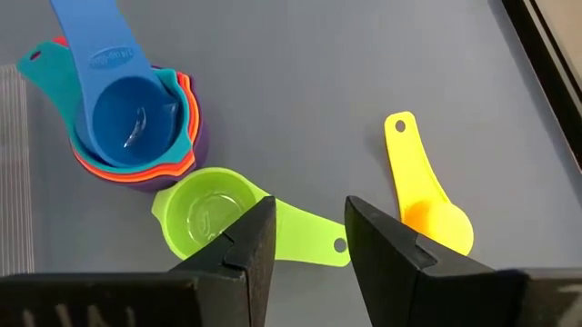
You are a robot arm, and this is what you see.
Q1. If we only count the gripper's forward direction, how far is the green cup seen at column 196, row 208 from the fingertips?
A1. 3.8 inches

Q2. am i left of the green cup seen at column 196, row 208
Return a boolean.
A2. false

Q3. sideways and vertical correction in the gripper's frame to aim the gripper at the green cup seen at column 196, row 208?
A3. left: 3.1 inches, down: 2.1 inches

